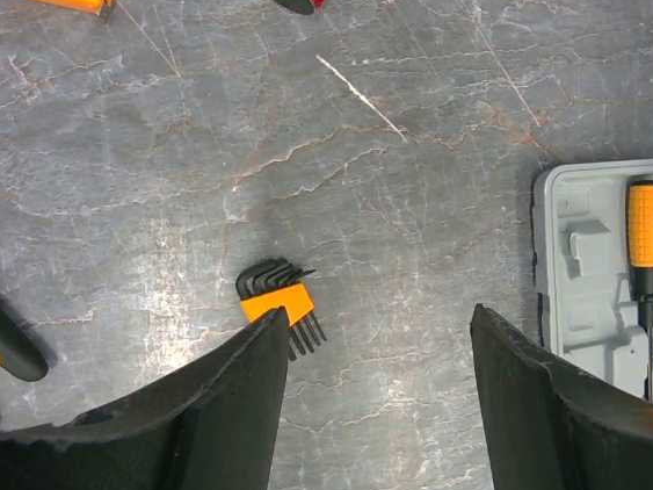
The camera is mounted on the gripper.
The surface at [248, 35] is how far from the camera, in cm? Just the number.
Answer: 28.0
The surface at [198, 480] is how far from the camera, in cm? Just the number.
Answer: 7.7
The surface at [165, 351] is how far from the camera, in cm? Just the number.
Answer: 28.6
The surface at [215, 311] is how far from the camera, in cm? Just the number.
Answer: 28.8
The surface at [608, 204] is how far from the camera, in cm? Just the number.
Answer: 31.5
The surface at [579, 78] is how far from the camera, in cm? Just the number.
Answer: 30.8
